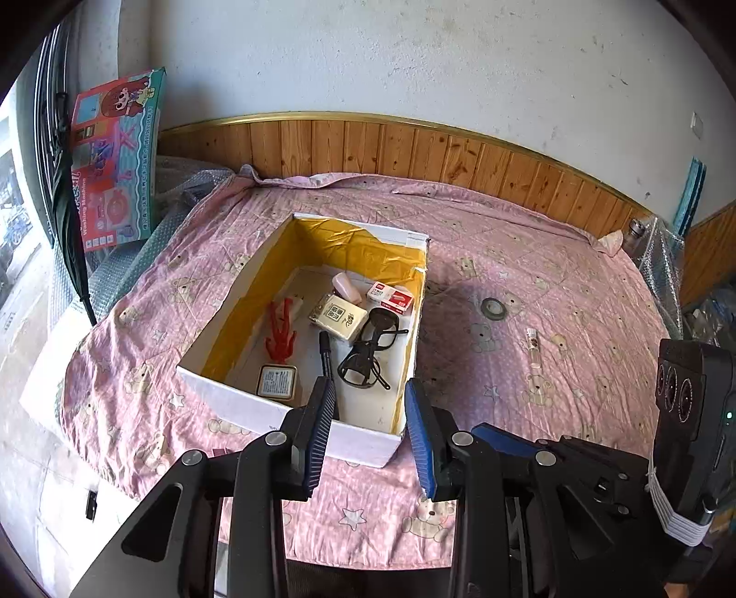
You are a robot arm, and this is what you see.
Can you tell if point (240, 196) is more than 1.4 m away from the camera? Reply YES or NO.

NO

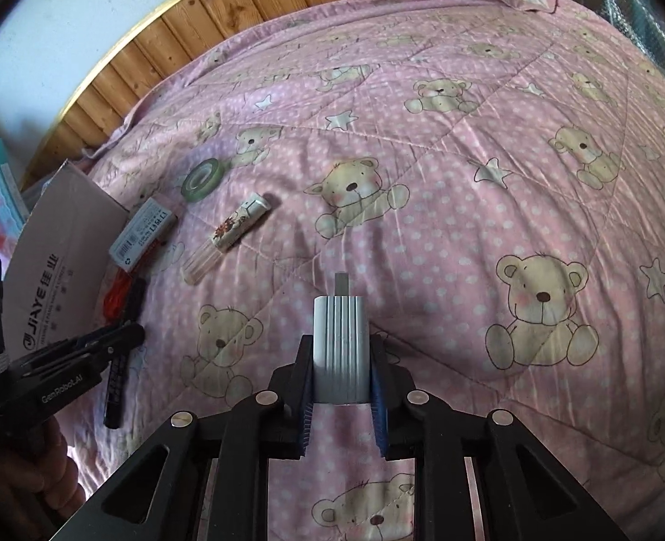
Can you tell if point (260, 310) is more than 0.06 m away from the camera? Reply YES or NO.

YES

